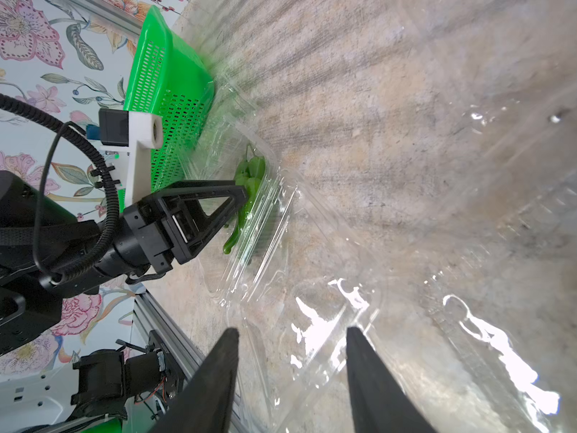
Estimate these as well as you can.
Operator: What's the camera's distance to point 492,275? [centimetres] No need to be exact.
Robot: 14 cm
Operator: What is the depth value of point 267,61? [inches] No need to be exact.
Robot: 13 in
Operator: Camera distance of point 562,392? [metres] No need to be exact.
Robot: 0.12 m
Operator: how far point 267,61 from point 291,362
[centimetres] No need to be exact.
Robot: 34 cm
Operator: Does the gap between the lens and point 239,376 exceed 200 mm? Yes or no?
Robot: yes
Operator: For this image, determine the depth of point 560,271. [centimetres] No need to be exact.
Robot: 12 cm
